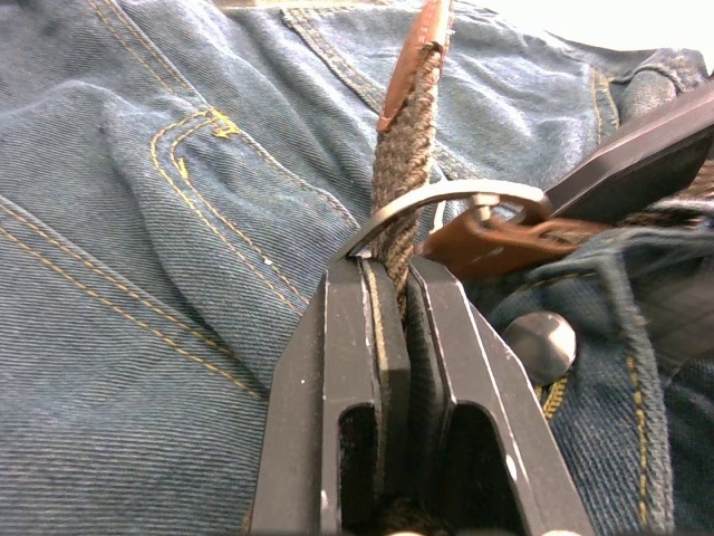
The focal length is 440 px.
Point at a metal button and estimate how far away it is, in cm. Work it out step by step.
Position in the image: (538, 345)
Endpoints: (524, 314), (565, 374)
Size in the image = √((565 − 524)² + (374 − 314)²) = 73 px
Real size ≈ 1.5 cm
Depth = focal length × real size ÷ size in the image = 440 × 1.5 ÷ 73 = 9.0 cm
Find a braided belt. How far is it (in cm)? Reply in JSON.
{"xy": [396, 178], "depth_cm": 8.3}
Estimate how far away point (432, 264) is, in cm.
8.0
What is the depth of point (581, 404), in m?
0.083
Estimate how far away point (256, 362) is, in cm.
10.9
